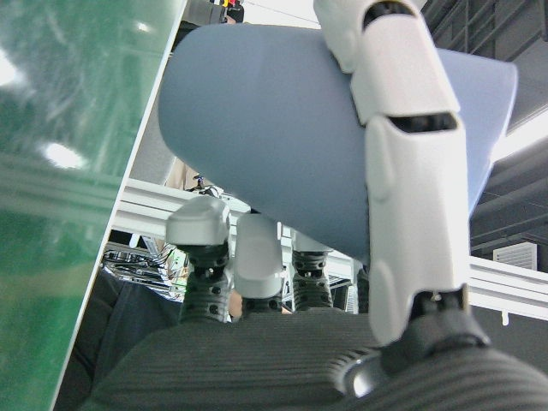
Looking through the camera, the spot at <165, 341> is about 11 cm away.
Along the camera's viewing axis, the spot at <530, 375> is 7 cm out.
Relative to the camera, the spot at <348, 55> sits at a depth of 10 cm.
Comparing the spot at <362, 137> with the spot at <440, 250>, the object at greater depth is the spot at <362, 137>.
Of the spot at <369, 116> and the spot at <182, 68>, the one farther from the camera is the spot at <182, 68>.
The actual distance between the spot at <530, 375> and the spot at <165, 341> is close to 8 cm.
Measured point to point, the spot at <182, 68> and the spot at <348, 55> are 7 cm apart.
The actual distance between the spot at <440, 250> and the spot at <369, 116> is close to 3 cm.
